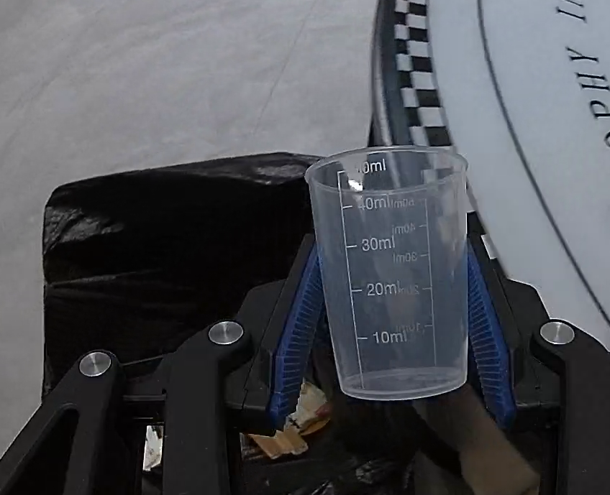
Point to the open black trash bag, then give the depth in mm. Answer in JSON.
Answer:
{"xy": [162, 254], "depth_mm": 463}

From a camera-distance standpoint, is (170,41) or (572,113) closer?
(572,113)

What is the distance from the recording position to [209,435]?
0.064 metres

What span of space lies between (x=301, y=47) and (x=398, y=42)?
60.3 centimetres

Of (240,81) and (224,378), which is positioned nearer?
(224,378)

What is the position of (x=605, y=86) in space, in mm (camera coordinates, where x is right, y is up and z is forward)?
(183, 93, 214)

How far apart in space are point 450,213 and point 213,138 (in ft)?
2.154

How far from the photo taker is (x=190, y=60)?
2.515 ft

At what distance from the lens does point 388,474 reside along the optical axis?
13.36 inches

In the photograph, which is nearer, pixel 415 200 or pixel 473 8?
pixel 415 200

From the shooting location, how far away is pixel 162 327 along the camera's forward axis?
51.0cm

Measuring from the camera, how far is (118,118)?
726 mm

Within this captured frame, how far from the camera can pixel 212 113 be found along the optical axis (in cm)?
72.3

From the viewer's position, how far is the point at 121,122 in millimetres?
723

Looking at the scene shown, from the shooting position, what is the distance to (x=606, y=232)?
0.596 ft

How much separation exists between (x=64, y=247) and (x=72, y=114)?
0.437 m

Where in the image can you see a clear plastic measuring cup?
(392, 268)

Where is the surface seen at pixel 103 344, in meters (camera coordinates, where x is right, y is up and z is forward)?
(-0.227, -0.117, 0.458)
